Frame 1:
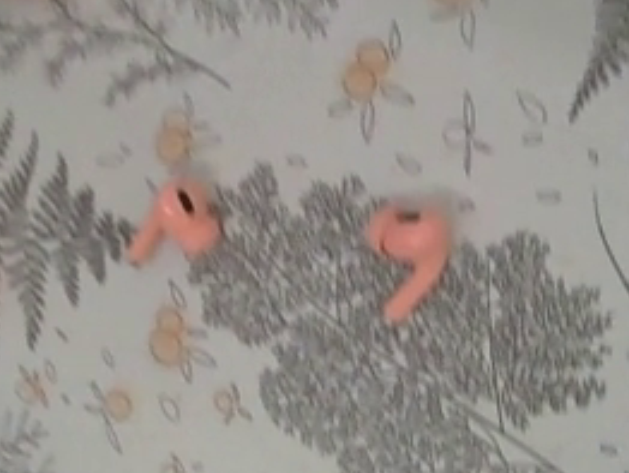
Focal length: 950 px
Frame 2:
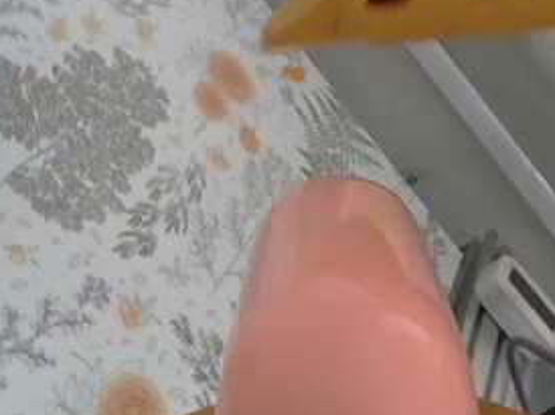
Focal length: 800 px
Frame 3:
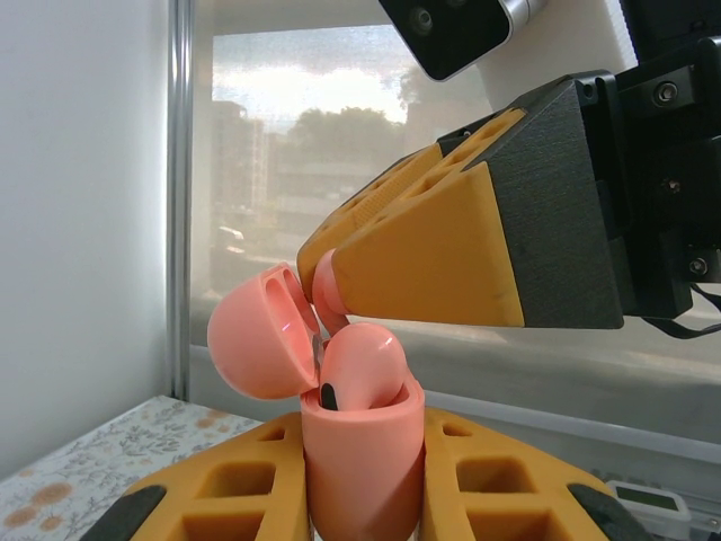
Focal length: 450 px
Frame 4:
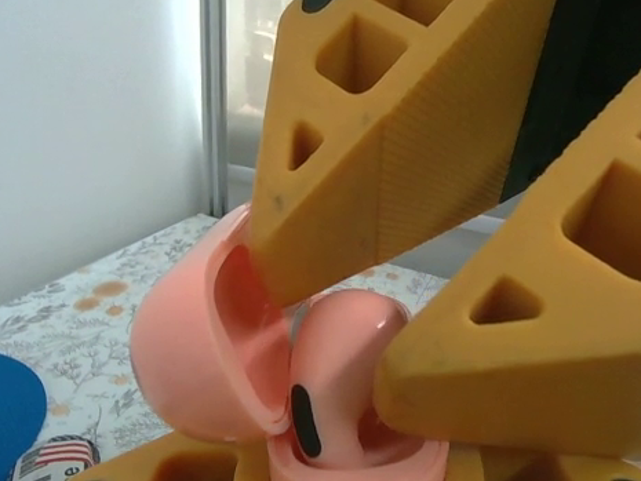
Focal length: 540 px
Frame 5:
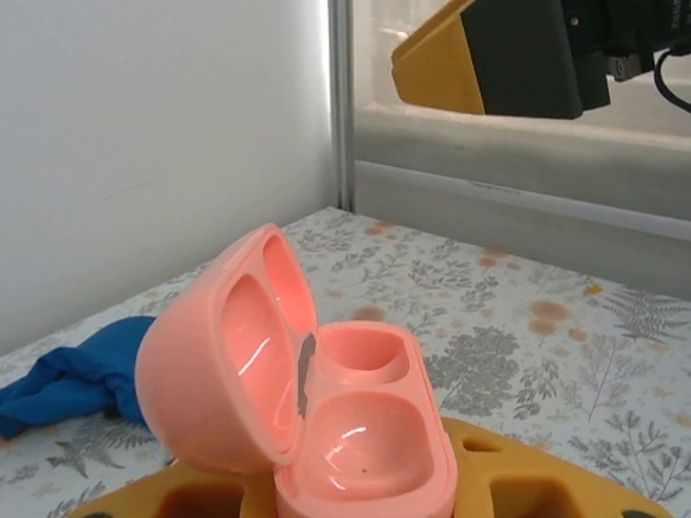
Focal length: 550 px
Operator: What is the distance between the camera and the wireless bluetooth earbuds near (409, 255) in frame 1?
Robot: 24.7 cm
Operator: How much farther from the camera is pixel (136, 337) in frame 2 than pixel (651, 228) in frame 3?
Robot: 30.2 cm
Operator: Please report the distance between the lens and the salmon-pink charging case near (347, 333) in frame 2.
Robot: 5.9 cm
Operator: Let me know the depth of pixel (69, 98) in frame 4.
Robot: 70.5 cm
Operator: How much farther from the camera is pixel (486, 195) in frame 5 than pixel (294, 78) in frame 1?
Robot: 64.3 cm
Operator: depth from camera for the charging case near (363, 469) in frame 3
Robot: 6.7 cm
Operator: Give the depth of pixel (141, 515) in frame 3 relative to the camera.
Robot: 6.0 cm
